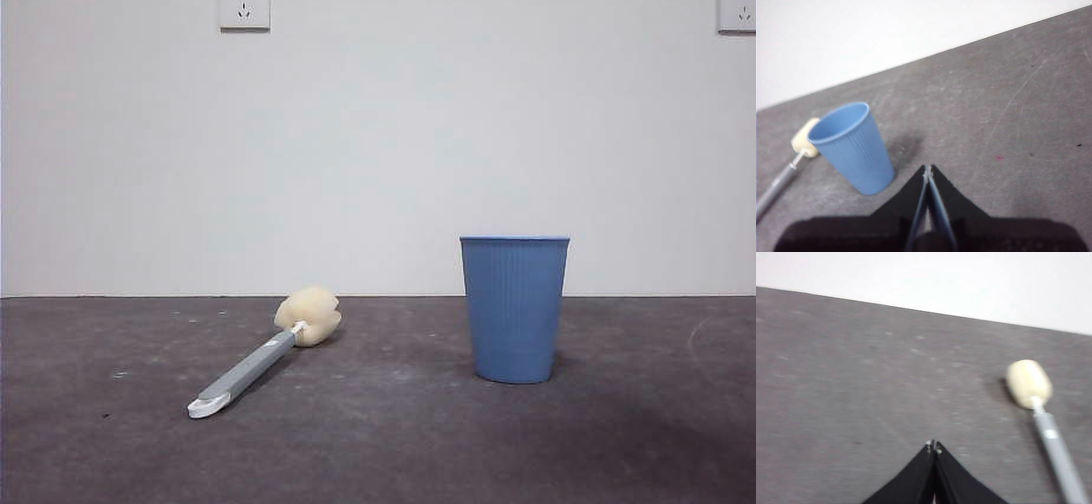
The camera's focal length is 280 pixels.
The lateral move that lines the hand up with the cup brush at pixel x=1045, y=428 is 14.0 cm to the right.
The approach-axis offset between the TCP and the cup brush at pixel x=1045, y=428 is 20.6 cm.
